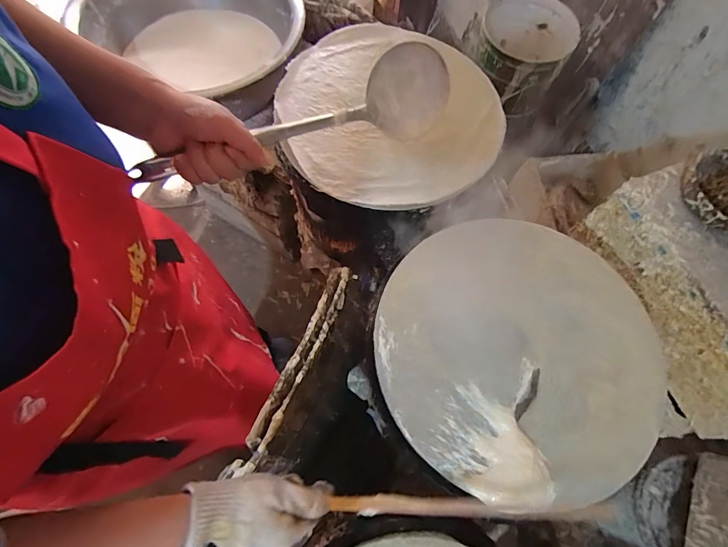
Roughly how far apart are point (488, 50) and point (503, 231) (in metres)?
0.962

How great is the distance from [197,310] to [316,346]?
0.604 feet

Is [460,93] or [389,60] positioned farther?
[460,93]

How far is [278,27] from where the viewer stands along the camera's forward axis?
3.478 feet

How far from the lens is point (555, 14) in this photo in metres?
1.322

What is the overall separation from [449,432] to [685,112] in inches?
52.81

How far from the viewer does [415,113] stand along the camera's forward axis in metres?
0.440

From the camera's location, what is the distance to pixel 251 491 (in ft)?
1.311

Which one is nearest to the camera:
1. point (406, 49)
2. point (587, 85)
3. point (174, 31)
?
point (406, 49)

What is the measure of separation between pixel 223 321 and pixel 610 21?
152.3 centimetres

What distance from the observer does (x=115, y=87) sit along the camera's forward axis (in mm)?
354

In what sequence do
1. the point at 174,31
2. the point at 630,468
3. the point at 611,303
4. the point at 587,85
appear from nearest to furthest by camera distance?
the point at 630,468 → the point at 611,303 → the point at 174,31 → the point at 587,85

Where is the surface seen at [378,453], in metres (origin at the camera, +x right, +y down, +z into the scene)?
(0.043, 0.518, 1.151)

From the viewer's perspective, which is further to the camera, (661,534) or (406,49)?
(661,534)

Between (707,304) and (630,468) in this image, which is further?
(707,304)

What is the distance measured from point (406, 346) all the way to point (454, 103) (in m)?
0.436

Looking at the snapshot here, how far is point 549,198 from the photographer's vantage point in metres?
1.440

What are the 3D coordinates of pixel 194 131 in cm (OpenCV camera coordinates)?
(-15.7, -13.1, 37.0)

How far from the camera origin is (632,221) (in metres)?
0.677

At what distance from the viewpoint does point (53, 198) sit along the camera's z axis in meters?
0.239

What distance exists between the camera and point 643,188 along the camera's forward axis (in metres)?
0.663

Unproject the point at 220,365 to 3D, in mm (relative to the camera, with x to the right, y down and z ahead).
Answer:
(-201, 128, 559)

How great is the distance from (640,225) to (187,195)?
153.4 centimetres
